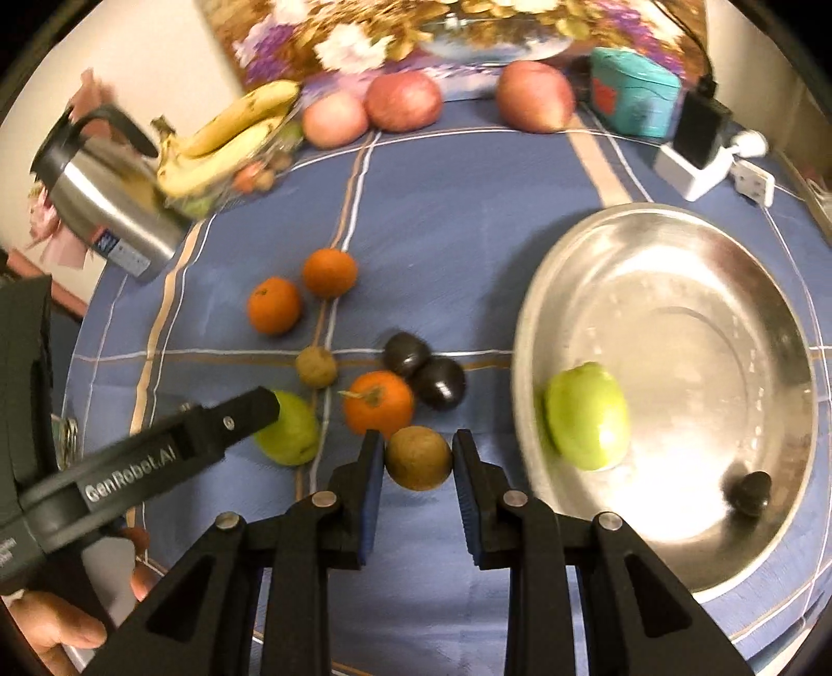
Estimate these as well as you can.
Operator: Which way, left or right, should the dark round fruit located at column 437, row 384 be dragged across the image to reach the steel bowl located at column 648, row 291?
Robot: right
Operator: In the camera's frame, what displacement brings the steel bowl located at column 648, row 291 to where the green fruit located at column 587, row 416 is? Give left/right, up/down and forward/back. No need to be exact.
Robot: 3 inches left; 3 inches down; 2 inches back
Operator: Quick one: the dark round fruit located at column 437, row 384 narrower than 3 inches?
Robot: yes
